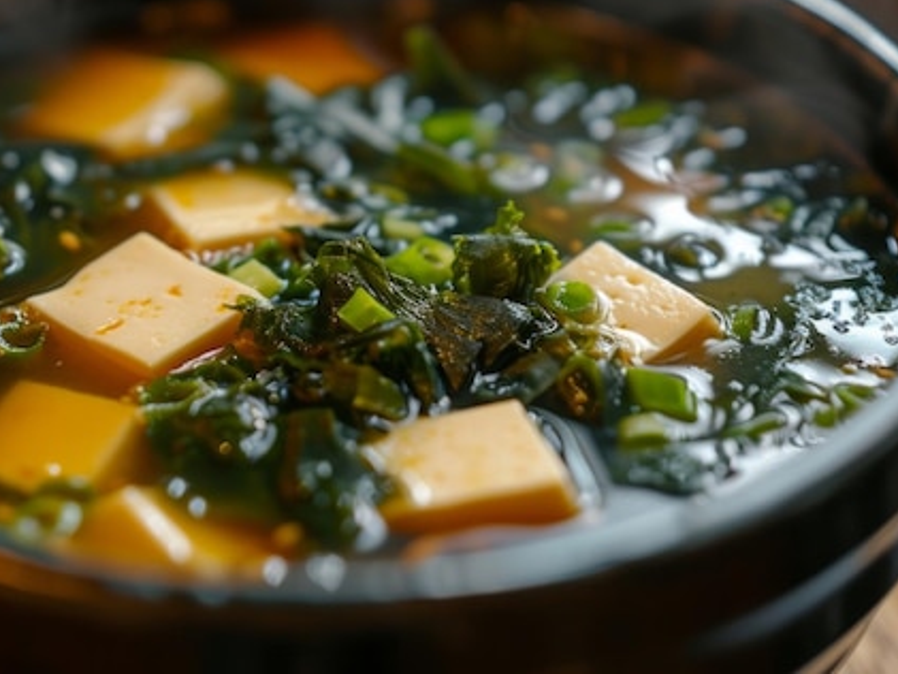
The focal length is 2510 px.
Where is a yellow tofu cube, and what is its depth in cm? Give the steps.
Position in the image: (141, 308)
Edge pixels: (28, 306), (259, 295)
Size in the image = sqrt((259 - 28)^2 + (306 - 295)^2) = 231 px
Real size ≈ 2.5 cm
Distance = focal length * real size / size in the image = 2510 * 2.5 / 231 = 27.2 cm
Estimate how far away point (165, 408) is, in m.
0.257
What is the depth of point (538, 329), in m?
0.264
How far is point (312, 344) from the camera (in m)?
0.262
